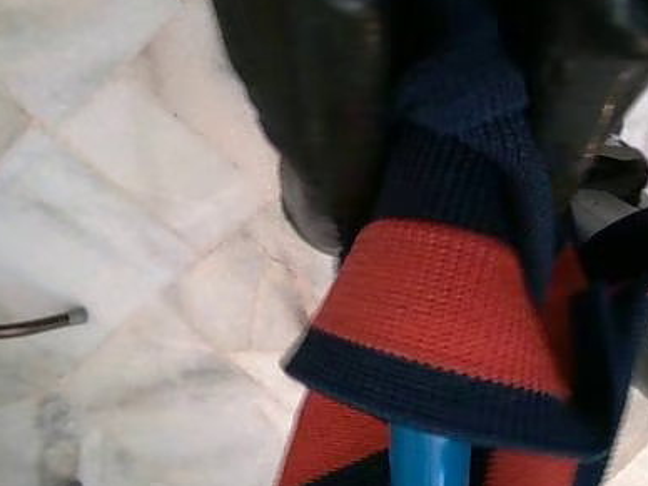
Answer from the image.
Could you estimate how far the point at [274, 331] is from the camera? A rough figure will do. Reply in plain English.
About 1097 millimetres.

Report the depth value at the point at [455, 288]. A rough figure will do. Reply in plain English.
The camera is 61 millimetres from the point at [455, 288].

Check which of the point at [445, 279] and the point at [268, 274] is farther from the camera. Reply in plain English.
The point at [268, 274] is the more distant one.

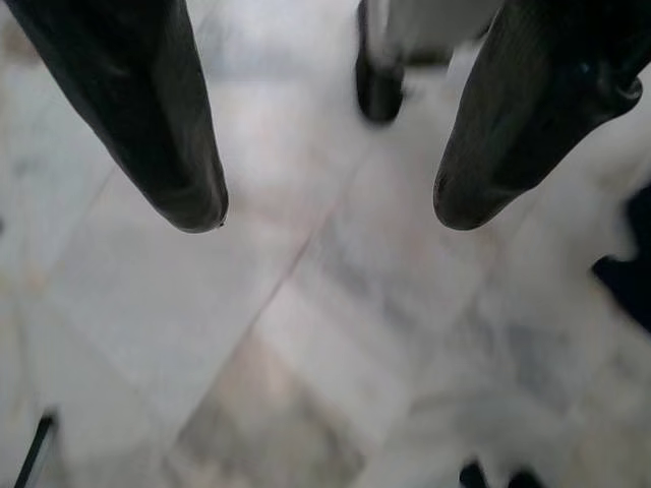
Could you estimate how far the point at [16, 322] is from the camera? A rough figure will do. Reply in plain English.
About 665 millimetres.

Report the depth value at the point at [350, 338]. A rough figure will do. Reply in plain English.
The camera is 684 millimetres from the point at [350, 338].

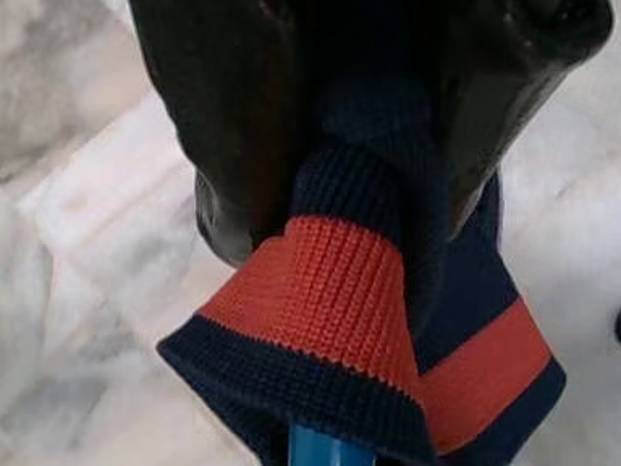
Could you estimate how far the point at [524, 233] is from the camera? A rough figure will do. Reply in plain English.
About 764 millimetres.

Report the depth value at the point at [366, 392]. A rough figure will do. Reply in plain English.
The camera is 59 millimetres from the point at [366, 392].

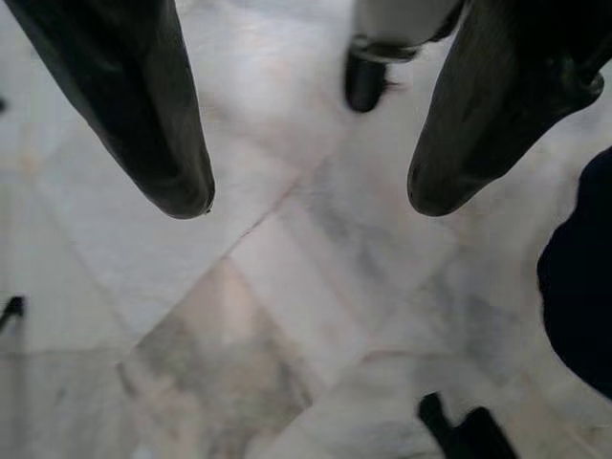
Could you estimate how far the point at [282, 62] is from the camera? A rough figure will do. Reply in plain English.
About 629 millimetres.

Report the depth value at the point at [171, 231]. A rough figure will do. Reply in plain English.
The camera is 662 millimetres from the point at [171, 231].

